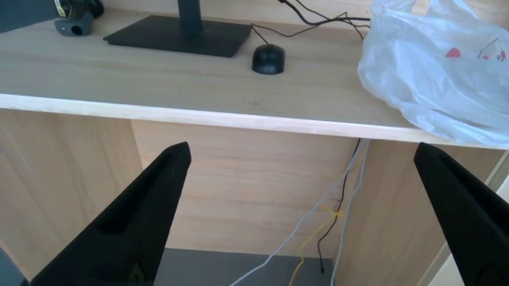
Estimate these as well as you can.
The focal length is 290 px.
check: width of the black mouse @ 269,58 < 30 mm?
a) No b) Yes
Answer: a) No
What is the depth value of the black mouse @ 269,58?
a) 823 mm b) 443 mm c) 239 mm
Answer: b) 443 mm
